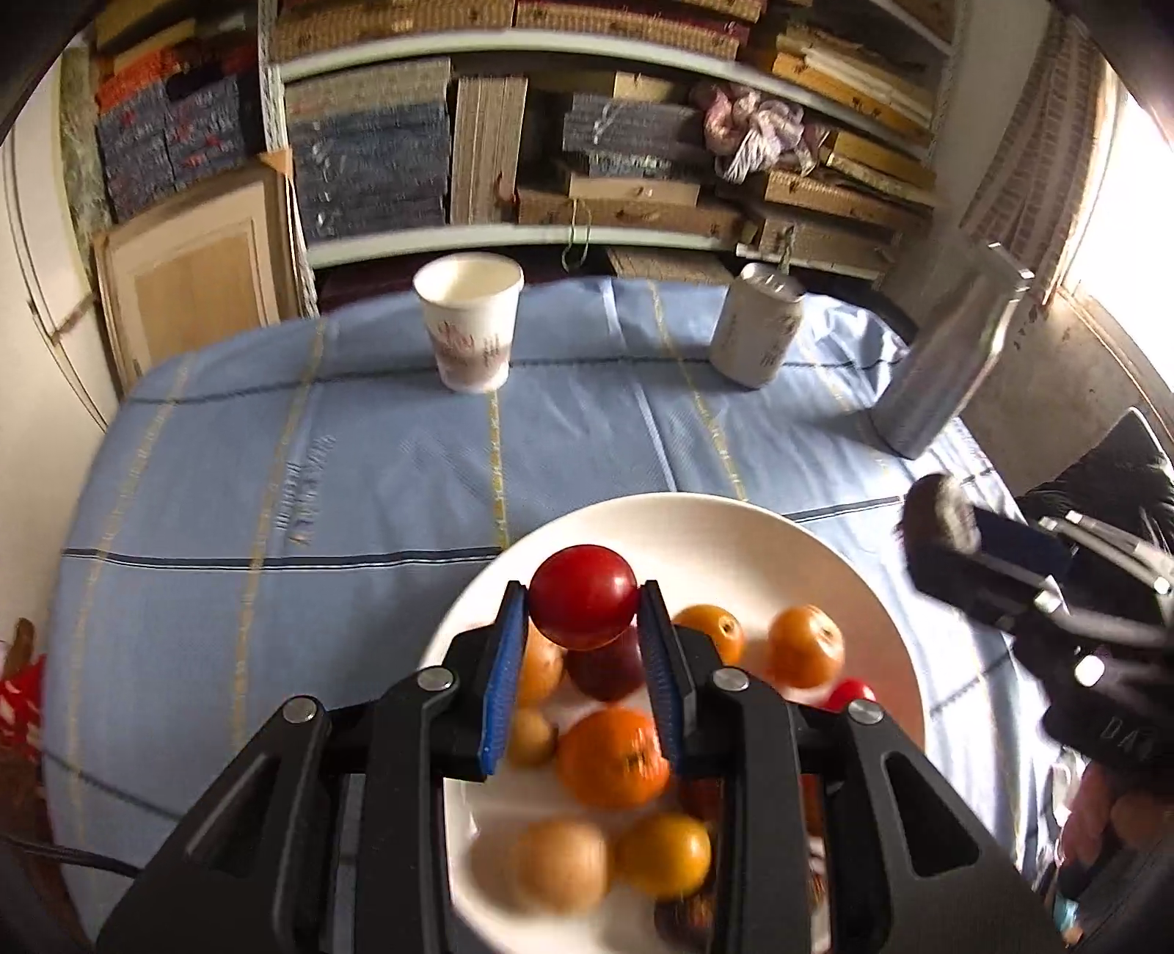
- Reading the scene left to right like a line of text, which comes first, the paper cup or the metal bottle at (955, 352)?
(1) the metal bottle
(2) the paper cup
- 2
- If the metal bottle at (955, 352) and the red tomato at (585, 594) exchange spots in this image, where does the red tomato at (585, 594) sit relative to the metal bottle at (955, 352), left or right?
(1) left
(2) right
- 2
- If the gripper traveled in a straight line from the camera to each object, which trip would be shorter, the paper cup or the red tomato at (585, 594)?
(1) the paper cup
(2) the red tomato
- 2
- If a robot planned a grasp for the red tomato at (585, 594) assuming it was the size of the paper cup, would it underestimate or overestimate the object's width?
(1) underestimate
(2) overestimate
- 2
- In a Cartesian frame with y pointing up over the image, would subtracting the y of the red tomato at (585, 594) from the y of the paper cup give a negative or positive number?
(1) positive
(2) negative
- 1
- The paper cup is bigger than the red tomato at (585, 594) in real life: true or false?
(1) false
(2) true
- 2
